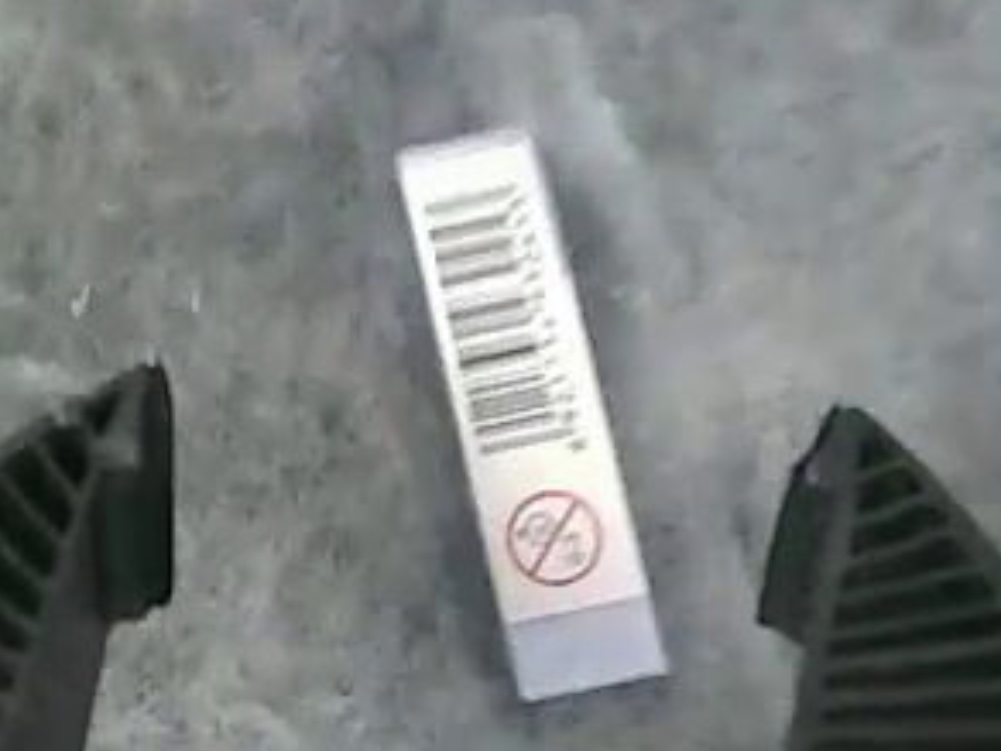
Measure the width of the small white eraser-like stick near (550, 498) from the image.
16 millimetres
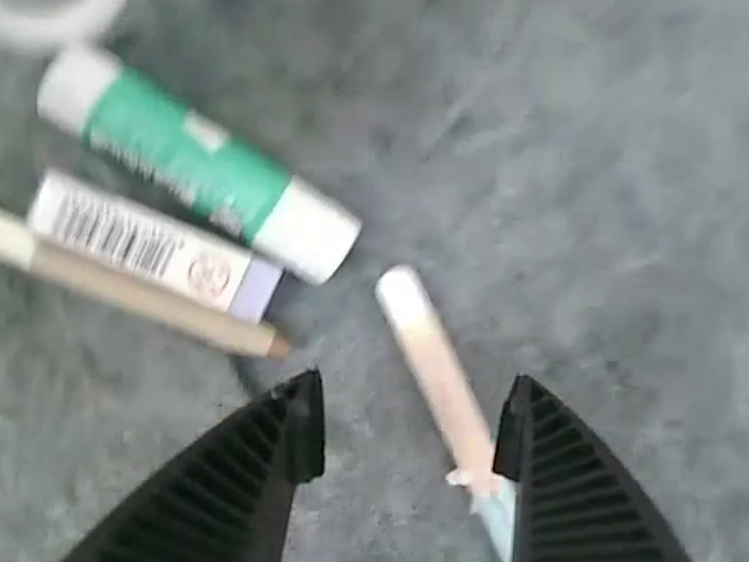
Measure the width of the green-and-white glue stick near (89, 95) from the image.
20 millimetres
